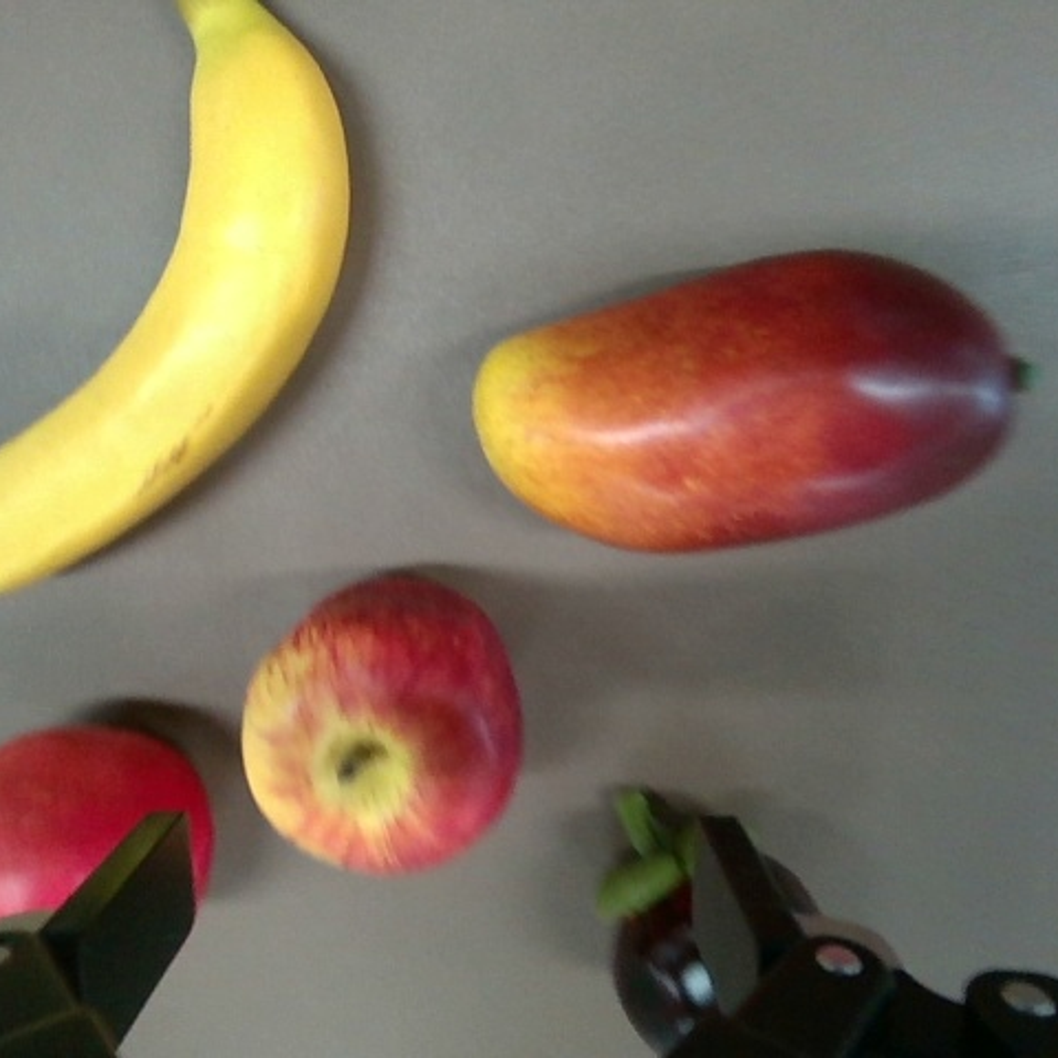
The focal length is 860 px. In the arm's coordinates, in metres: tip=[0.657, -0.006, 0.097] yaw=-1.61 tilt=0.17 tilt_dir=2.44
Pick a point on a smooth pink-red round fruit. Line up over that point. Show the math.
Smooth pink-red round fruit: at (40, 810)
Where the gripper would land: (467, 774)
Gap right in the picture: about -0.117 m
Gap up in the picture: about -0.022 m
Picture right, in the arm's axes = (cos(yaw), sin(yaw)) = (cos(-1.61), sin(-1.61)) = (-0.039, -0.999)
Picture up, in the arm's axes = (-sin(yaw), cos(yaw)) = (0.999, -0.039)
Move = gap right * picture right + gap up * picture up = -0.117 * (-0.039, -0.999) + (-0.022) * (0.999, -0.039) = (-0.017, 0.118) m
Goal = tip + move = (0.657, -0.006) + (-0.017, 0.118) = (0.640, 0.112) m
Distance to move = sqrt((-0.017)^2 + 0.118^2) = 0.119 m
Lined up before moving (within 0.02 m)? 0.119 >= 0.02, so no
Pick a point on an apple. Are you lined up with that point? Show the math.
Apple: at (384, 726)
Where the gripper would land: (467, 774)
Gap right in the picture: about -0.019 m
Gap up in the picture: about 0.011 m
Picture right, in the arm's axes = (cos(yaw), sin(yaw)) = (cos(-1.61), sin(-1.61)) = (-0.039, -0.999)
Picture up, in the arm's axes = (-sin(yaw), cos(yaw)) = (0.999, -0.039)
Move = gap right * picture right + gap up * picture up = -0.019 * (-0.039, -0.999) + 0.011 * (0.999, -0.039) = (0.012, 0.019) m
Goal = tip + move = (0.657, -0.006) + (0.012, 0.019) = (0.669, 0.013) m
Distance to move = sqrt(0.012^2 + 0.019^2) = 0.022 m
Lined up (within 0.02 m)? 0.022 >= 0.02, so no
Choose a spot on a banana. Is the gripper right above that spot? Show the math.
Banana: at (241, 296)
Where the gripper would land: (467, 774)
Gap right in the picture: about -0.054 m
Gap up in the picture: about 0.109 m
Picture right, in the arm's axes = (cos(yaw), sin(yaw)) = (cos(-1.61), sin(-1.61)) = (-0.039, -0.999)
Picture up, in the arm's axes = (-sin(yaw), cos(yaw)) = (0.999, -0.039)
Move = gap right * picture right + gap up * picture up = -0.054 * (-0.039, -0.999) + 0.109 * (0.999, -0.039) = (0.111, 0.050) m
Goal = tip + move = (0.657, -0.006) + (0.111, 0.050) = (0.768, 0.044) m
Distance to move = sqrt(0.111^2 + 0.050^2) = 0.122 m
Lined up (within 0.02 m)? 0.122 >= 0.02, so no
